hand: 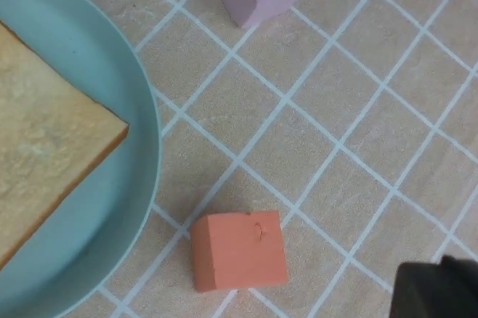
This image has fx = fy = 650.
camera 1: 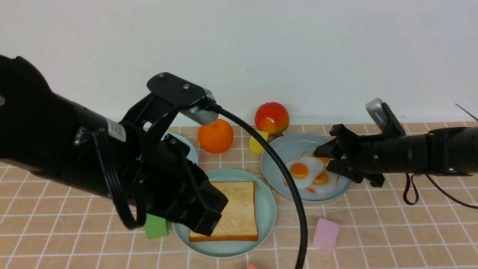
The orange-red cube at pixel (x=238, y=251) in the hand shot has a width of five centimetres.
